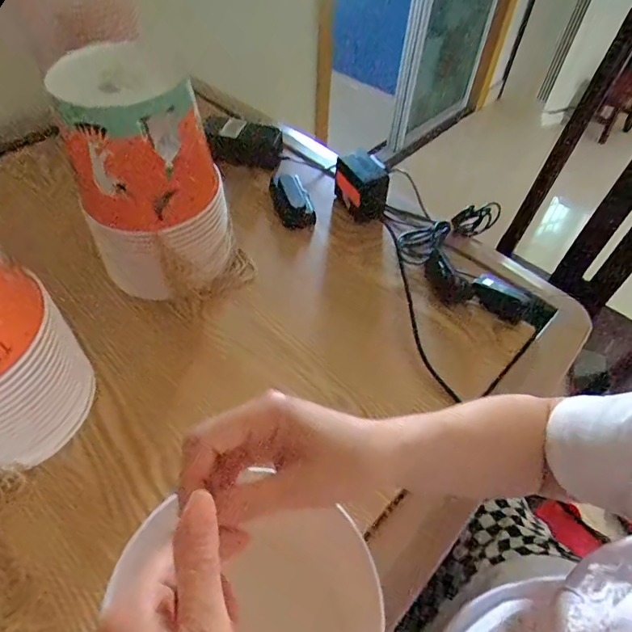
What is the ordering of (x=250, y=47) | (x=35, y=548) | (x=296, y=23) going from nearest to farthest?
1. (x=35, y=548)
2. (x=296, y=23)
3. (x=250, y=47)

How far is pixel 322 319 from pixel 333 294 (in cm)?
5.1

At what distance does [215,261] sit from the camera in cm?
57.3

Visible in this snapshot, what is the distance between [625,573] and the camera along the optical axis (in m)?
0.28

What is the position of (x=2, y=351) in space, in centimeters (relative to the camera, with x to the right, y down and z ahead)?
(-24.3, 2.7, 35.7)

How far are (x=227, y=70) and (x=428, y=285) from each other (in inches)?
59.02

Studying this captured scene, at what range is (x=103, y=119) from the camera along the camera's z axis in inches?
16.38

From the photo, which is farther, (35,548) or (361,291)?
(361,291)

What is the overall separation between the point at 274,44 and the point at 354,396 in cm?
137.6

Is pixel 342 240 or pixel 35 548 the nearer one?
pixel 35 548

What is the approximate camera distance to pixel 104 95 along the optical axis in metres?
0.45

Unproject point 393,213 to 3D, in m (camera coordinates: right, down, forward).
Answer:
(0.112, -0.148, 0.666)

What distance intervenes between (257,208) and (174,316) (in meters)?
0.22

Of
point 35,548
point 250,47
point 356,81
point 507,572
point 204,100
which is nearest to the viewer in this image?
point 35,548

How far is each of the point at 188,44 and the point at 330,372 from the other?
1.28m

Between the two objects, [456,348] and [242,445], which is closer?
[242,445]

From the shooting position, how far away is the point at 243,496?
0.24 m

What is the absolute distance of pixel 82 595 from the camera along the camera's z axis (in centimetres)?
38.4

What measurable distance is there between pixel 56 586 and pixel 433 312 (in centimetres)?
47.7

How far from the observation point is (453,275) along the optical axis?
58.1cm

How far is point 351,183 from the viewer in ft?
2.22

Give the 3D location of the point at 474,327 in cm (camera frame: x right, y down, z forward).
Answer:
(19.8, 1.5, 57.4)

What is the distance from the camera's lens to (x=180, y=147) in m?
0.46
